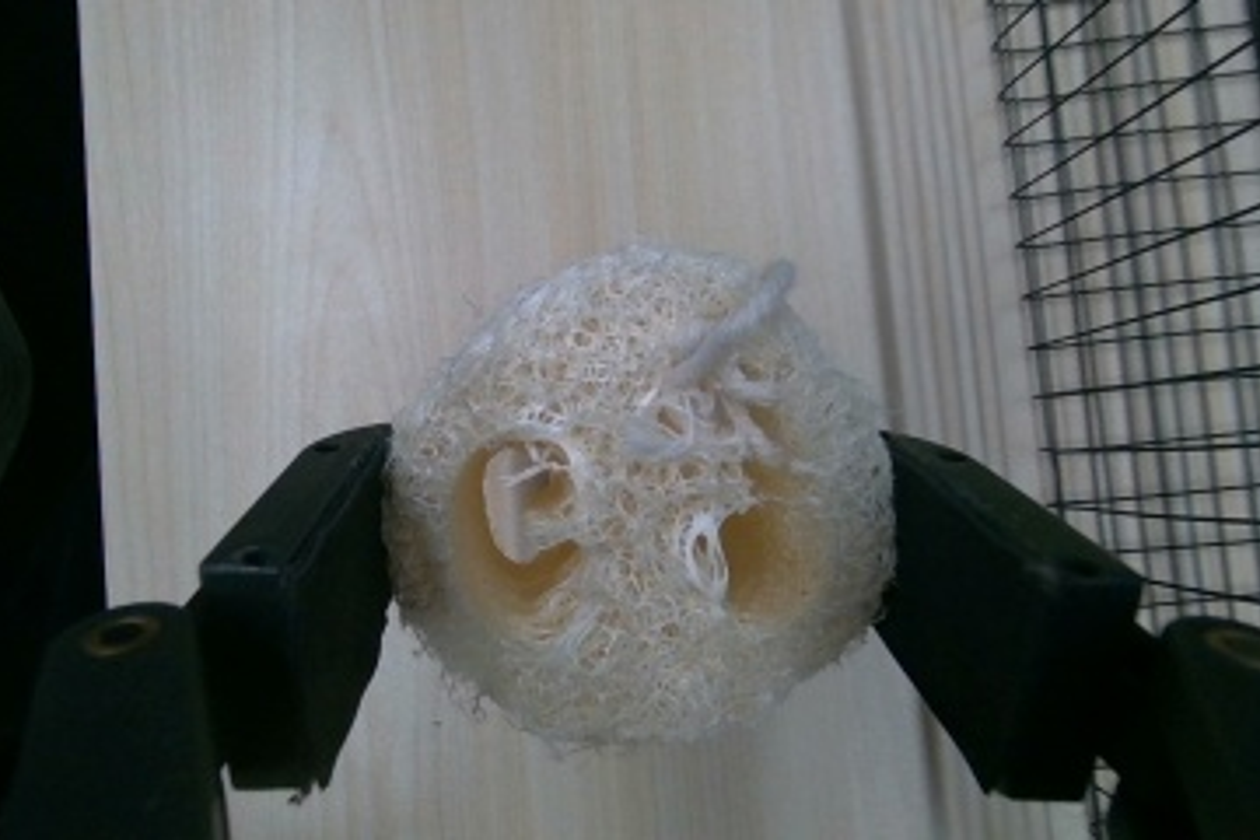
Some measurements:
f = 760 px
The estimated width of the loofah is 52 millimeters.
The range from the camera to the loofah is 74 millimeters.
